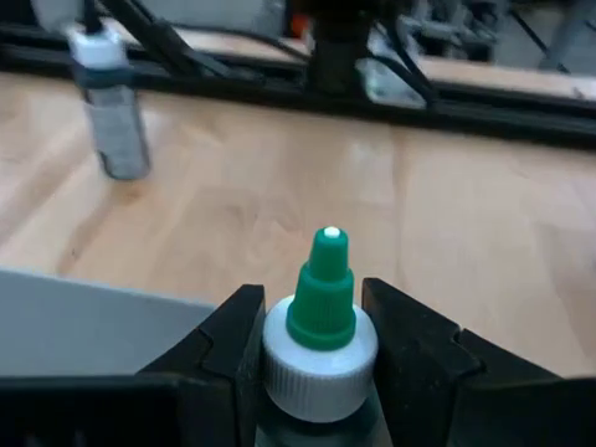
Please estimate the fingertips' distance from the green-capped bottle. Tell me briefly.
The gap between the jaw tips and the green-capped bottle is about 2.7 centimetres.
